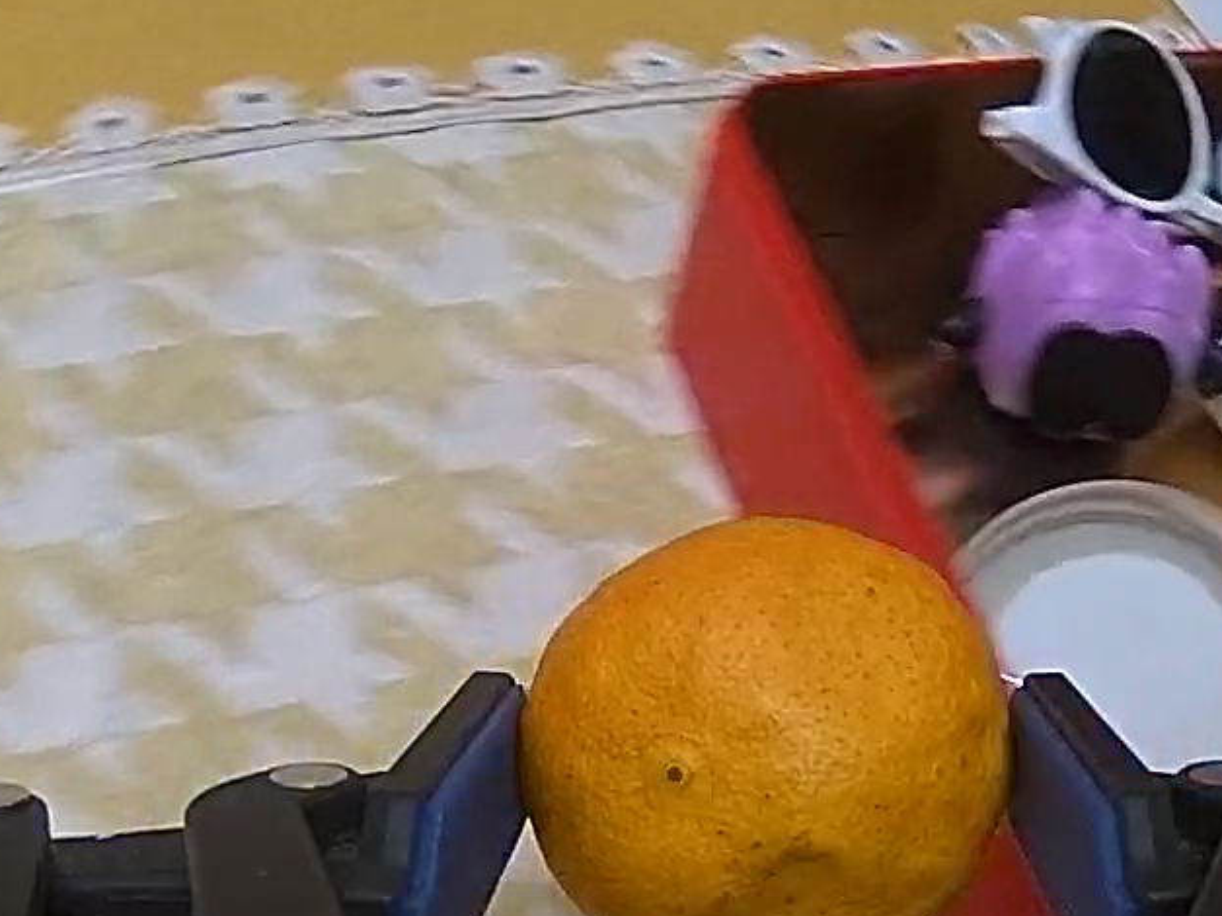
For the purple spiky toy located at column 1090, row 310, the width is 6.2 cm.
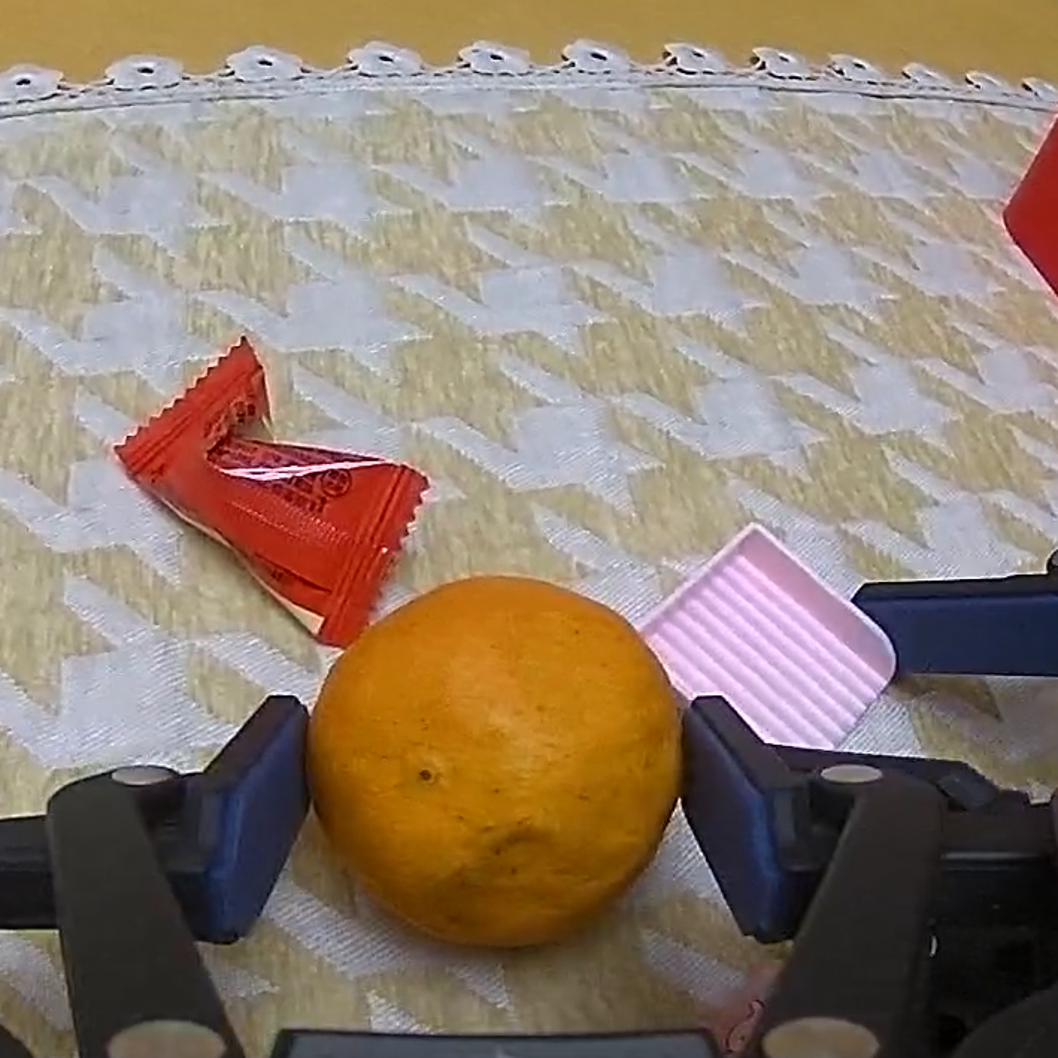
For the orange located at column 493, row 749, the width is 4.8 cm.
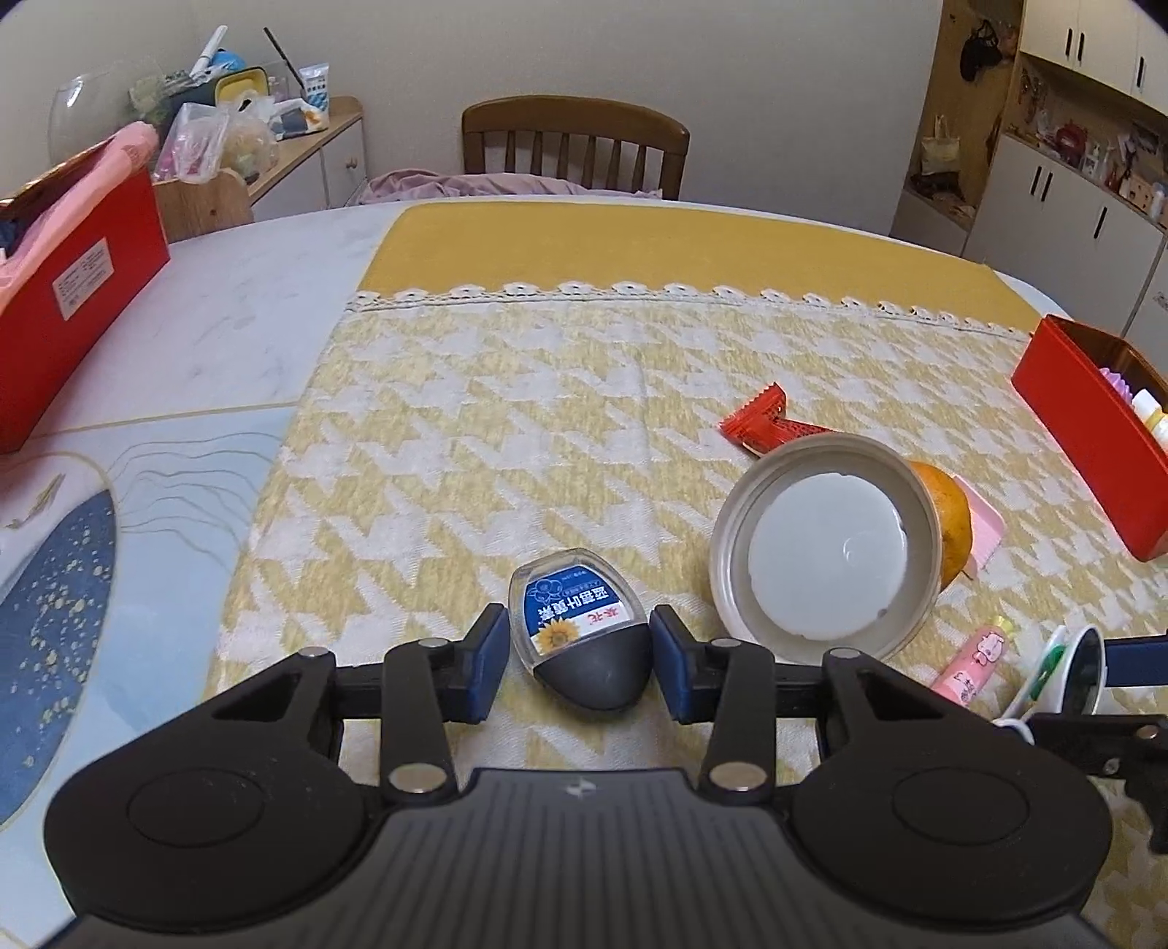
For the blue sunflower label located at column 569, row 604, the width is 2.7 cm.
